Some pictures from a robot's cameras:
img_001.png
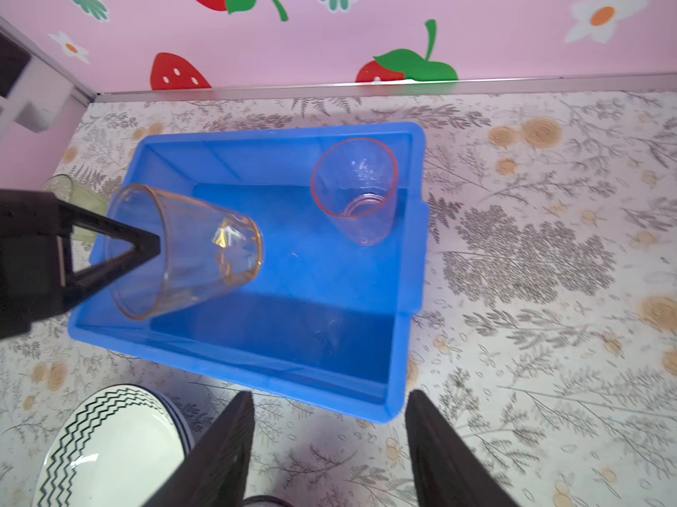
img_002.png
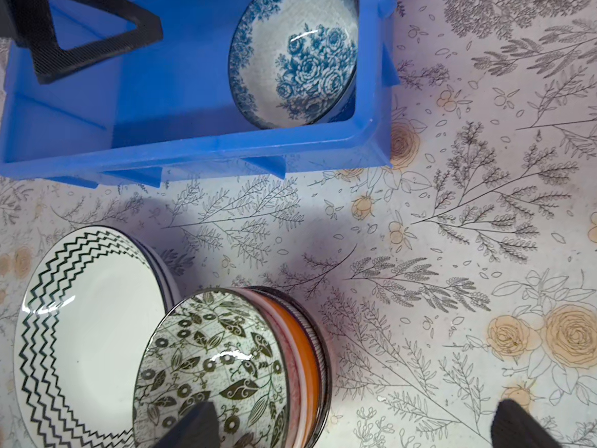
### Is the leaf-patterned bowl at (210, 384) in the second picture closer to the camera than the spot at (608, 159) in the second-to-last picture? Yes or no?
Yes.

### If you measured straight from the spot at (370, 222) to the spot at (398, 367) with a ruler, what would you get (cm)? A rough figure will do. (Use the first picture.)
12

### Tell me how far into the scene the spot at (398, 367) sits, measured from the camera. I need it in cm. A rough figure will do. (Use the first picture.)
21

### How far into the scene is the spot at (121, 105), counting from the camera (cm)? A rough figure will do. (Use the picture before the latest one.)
57

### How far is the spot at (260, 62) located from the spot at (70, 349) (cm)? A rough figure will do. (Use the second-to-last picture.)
52

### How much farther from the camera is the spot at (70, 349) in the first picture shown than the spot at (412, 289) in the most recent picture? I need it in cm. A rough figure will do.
16

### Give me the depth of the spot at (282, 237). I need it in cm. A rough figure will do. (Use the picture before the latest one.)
38

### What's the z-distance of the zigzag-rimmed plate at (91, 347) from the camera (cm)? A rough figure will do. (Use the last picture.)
40

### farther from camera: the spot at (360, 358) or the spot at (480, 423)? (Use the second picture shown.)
spot at (360, 358)

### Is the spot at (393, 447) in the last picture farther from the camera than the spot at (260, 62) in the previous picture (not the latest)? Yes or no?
No.

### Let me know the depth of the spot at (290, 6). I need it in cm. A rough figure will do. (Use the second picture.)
29

